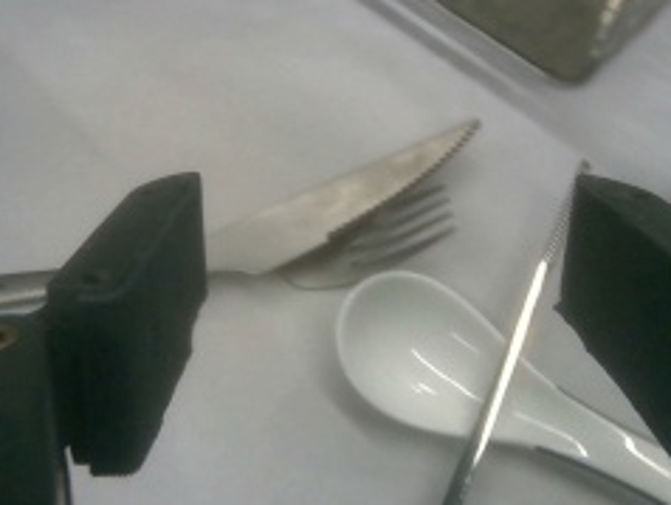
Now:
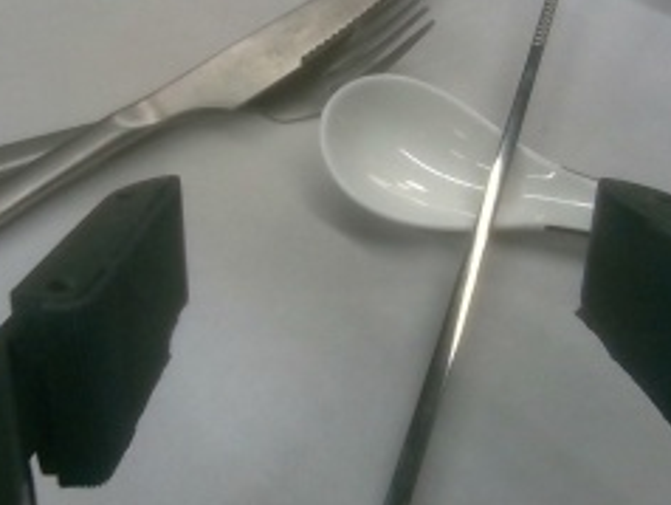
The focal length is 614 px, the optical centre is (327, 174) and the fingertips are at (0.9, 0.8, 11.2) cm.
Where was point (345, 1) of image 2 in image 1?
[374, 182]
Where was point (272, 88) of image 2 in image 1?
[296, 260]
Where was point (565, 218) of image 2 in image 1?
[552, 444]
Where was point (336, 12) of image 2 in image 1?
[365, 192]
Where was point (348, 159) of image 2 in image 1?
[360, 350]
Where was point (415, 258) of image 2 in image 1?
[413, 456]
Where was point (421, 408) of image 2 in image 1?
out of view
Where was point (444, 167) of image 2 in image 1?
[450, 373]
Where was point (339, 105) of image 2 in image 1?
[360, 298]
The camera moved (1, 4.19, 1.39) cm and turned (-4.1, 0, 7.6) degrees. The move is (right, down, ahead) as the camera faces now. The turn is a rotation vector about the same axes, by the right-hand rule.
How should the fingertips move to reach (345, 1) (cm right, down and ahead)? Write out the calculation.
Match in image 1: (374, 182)
Lens distortion: small
With the camera's turn undone = (374, 182) rotated by (4.1, 0, -7.6) degrees = (372, 132)
Parallax in y = 132 - 1 = 131 px
Pixels from centre = 132 - 174 = -42 px
Depth = (focal length * move down - pixels from centre * move ahead) / parallax = (614 * 4.19 - (-42) * 1.39) / 131 = (2572.66 - (-58.38)) / 131 = 2631.04 / 131 = 20.1 cm
Right of the camera = (x - centre x) * depth / focal length = (345 - 327) * 20.1 / 614 = 0.6 cm
Down from the camera = (y - centre y) * depth / focal length = (1 - 174) * 20.1 / 614 = -5.7 cm
Offset = (right, down, depth) - fingertips = (0.6, -5.7, 20.1) - (0.9, 0.8, 11.2) = (-0.3, -6.5, 8.9) cm
Between the fingers? no
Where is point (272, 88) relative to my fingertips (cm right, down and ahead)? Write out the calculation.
Match in image 1: (296, 260)
Lens distortion: small
With the camera's turn undone = (296, 260) rotated by (4.1, 0, -7.6) degrees = (305, 219)
Parallax in y = 219 - 88 = 131 px
Pixels from centre = 219 - 174 = 45 px
Depth = (focal length * move down - pixels from centre * move ahead) / parallax = (614 * 4.19 - 45 * 1.39) / 131 = (2572.66 - 62.55) / 131 = 2510.11 / 131 = 19.2 cm
Right of the camera = (x - centre x) * depth / focal length = (272 - 327) * 19.2 / 614 = -1.7 cm
Down from the camera = (y - centre y) * depth / focal length = (88 - 174) * 19.2 / 614 = -2.7 cm
Offset = (right, down, depth) - fingertips = (-1.7, -2.7, 19.2) - (0.9, 0.8, 11.2) = (-2.6, -3.5, 8.0) cm
Between the fingers? no
